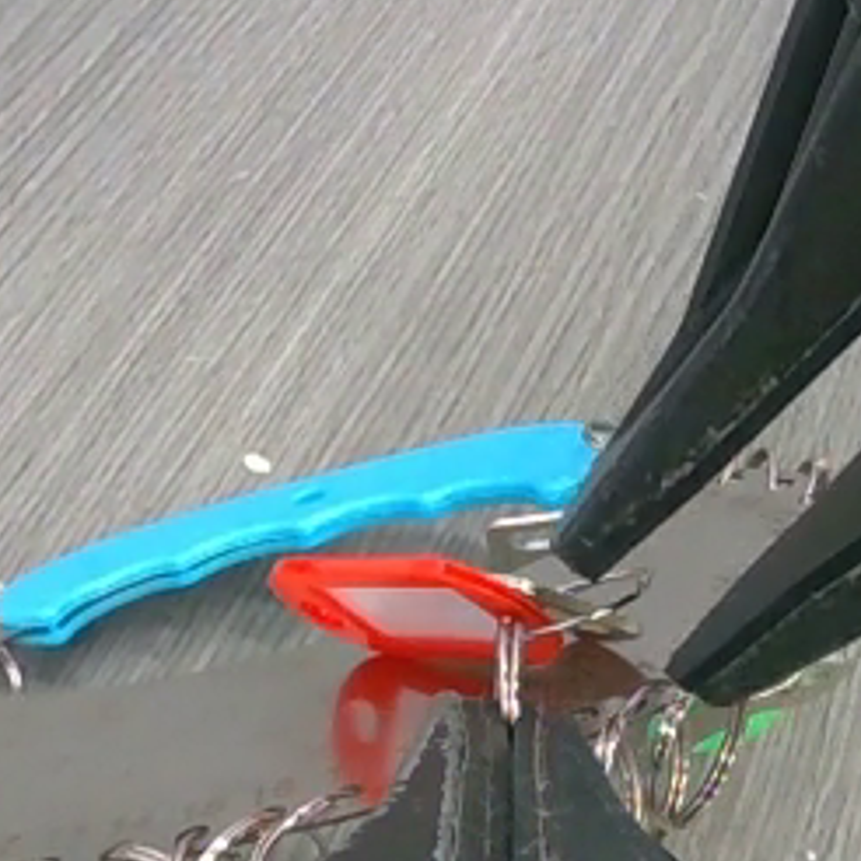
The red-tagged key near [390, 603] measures 1.2 centimeters across.
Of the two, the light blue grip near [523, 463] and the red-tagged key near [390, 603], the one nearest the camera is the red-tagged key.
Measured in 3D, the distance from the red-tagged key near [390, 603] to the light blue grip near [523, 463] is 9.9 centimeters.
